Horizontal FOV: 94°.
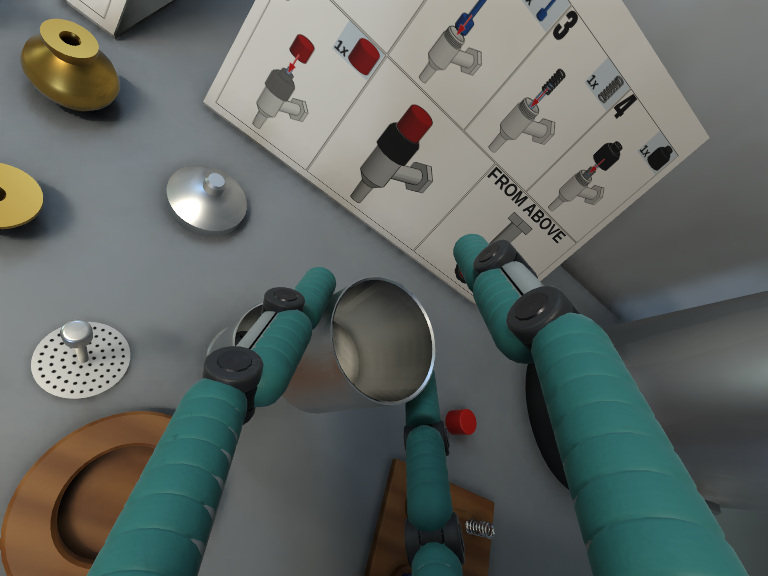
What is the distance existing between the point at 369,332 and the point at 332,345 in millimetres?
73

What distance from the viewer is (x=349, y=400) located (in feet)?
0.508

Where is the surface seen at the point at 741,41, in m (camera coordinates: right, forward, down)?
(0.369, 0.373, -0.254)

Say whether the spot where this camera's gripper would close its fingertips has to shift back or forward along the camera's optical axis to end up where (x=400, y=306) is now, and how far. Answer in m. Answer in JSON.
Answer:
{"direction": "forward", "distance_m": 0.022}

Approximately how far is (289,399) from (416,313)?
81 millimetres

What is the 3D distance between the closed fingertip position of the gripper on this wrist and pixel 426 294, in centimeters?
27.6

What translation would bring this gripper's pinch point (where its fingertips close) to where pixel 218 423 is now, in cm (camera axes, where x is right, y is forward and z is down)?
(-4.5, -8.6, 1.7)

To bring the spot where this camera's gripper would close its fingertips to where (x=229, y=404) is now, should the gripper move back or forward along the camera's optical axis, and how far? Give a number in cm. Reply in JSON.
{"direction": "back", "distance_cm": 8.0}

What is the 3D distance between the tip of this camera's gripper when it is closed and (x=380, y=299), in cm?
2.7

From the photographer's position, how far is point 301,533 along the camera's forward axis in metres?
0.276

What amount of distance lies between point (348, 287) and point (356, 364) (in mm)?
85

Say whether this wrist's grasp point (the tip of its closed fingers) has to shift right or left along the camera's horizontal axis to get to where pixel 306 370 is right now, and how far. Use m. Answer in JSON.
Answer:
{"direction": "left", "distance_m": 0.044}

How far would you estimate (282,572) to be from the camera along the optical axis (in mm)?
260

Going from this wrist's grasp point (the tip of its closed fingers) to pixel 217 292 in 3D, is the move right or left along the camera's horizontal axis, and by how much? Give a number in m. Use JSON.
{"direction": "left", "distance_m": 0.145}

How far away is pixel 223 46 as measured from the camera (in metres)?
0.379

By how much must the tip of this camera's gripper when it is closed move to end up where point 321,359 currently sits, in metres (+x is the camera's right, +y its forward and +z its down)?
(-0.035, -0.016, 0.017)

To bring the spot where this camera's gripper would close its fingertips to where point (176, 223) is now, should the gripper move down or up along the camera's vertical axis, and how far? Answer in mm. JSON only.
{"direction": "up", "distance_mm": 66}

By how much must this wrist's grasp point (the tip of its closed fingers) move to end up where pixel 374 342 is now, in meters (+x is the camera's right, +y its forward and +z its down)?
(-0.014, 0.049, 0.019)

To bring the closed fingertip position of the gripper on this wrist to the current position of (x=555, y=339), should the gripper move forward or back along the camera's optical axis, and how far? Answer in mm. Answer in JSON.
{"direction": "back", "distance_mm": 93}

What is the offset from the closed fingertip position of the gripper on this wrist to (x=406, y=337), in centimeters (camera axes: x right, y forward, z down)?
(0.3, 2.7, 1.3)
